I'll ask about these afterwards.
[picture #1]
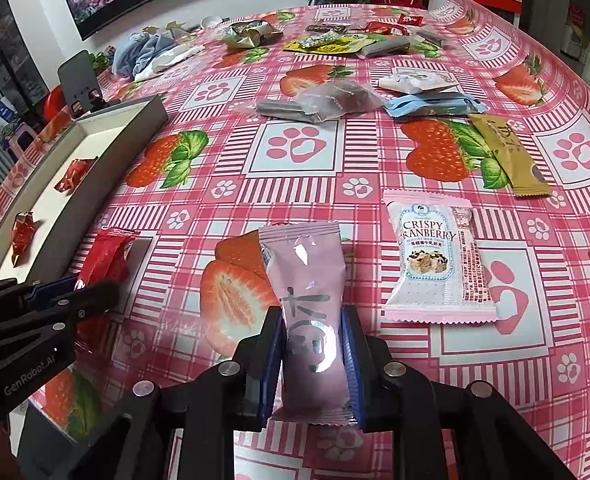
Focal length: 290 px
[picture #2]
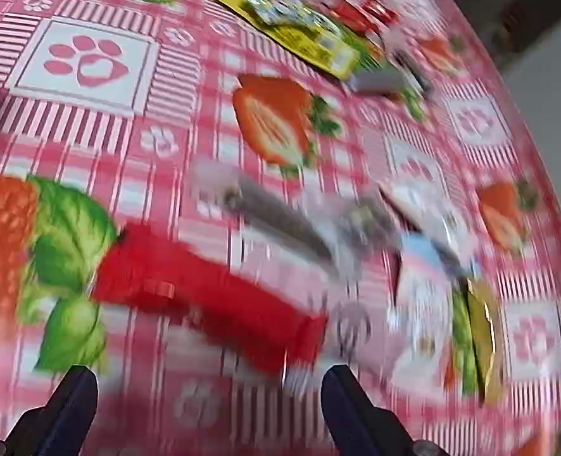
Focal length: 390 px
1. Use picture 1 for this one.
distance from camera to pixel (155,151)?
25.9 centimetres
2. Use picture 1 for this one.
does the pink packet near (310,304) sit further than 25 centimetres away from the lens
nope
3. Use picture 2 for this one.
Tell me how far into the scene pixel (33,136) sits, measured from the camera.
14.9 centimetres
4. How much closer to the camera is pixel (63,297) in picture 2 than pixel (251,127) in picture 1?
11.4 centimetres
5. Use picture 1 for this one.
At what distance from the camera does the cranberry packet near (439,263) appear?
12.4 centimetres
